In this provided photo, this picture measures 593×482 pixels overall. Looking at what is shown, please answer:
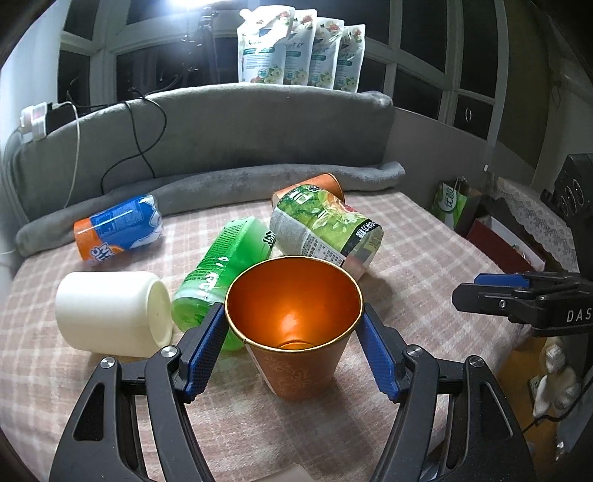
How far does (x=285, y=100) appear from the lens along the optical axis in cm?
33.7

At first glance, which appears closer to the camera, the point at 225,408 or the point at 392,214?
the point at 225,408

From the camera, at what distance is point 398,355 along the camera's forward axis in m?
0.07

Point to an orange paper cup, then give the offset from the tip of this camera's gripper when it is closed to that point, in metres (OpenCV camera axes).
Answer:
[296,356], offset (0.002, 0.011, -0.043)

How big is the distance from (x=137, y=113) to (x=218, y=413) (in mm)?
402

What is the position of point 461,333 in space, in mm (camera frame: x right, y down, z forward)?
(187, 95, 186)

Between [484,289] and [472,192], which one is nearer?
[484,289]

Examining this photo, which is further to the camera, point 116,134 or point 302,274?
point 116,134

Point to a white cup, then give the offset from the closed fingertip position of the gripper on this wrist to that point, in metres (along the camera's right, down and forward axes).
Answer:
(111,313), offset (-0.127, 0.013, -0.012)

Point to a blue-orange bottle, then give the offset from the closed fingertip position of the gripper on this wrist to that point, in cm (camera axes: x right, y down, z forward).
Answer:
(118, 230), offset (-21.4, -5.5, 9.2)

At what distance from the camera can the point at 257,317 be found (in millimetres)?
142

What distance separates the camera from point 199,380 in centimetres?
7.1

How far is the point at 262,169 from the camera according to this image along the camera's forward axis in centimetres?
37.0

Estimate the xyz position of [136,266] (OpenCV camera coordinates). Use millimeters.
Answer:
(-199, 25, 241)

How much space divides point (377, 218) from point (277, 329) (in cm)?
28.0

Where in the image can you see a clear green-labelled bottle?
(326, 226)

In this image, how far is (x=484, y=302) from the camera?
10.3 cm

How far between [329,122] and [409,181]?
0.32 metres

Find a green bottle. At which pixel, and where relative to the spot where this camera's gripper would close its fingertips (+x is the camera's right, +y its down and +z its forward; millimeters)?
(226, 267), offset (-50, -19, 37)

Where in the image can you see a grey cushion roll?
[222,185]

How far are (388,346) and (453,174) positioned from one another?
814mm

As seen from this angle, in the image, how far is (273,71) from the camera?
1.257ft

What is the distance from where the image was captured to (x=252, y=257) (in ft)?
0.63
